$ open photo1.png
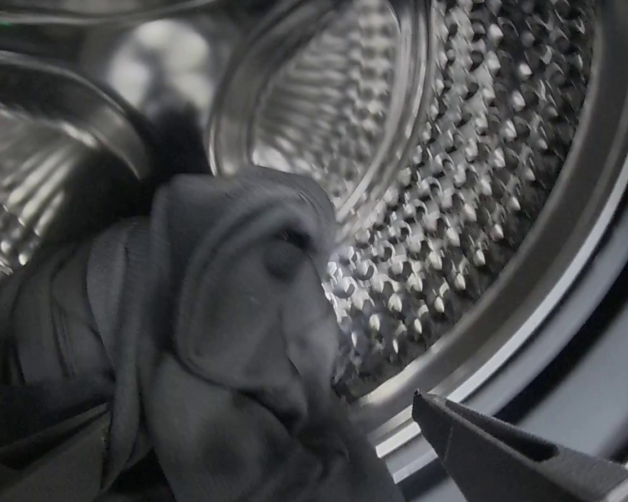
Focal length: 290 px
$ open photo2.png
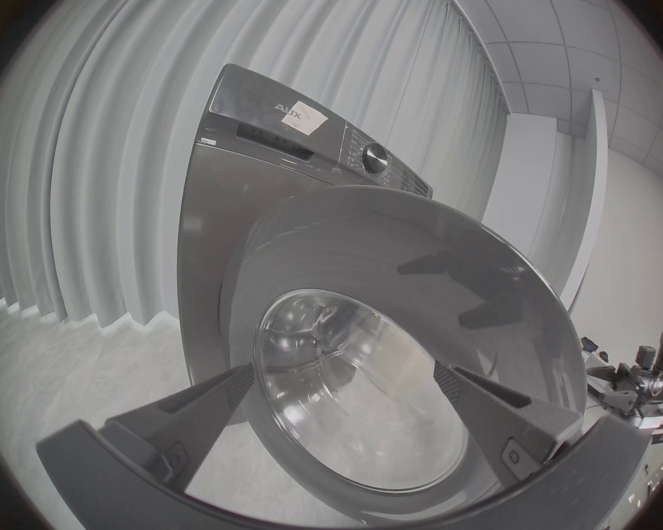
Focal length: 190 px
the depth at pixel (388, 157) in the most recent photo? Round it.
It's roughly 0.38 m from the lens.
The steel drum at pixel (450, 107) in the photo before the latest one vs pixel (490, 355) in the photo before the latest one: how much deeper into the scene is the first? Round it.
Estimated 0.14 m.
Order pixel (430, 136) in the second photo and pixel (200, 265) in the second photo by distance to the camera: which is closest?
It's pixel (200, 265) in the second photo.
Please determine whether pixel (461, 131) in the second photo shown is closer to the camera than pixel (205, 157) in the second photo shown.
No.
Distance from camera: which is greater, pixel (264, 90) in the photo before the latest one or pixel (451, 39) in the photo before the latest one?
It would be pixel (451, 39) in the photo before the latest one.
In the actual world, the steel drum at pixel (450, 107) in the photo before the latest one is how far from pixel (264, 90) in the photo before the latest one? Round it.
Straight line: 0.19 m.
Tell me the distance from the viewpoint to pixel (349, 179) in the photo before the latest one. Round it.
It's about 0.35 m away.
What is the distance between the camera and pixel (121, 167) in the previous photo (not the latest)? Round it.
Looks like 0.18 m.
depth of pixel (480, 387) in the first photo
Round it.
Its depth is about 0.12 m.
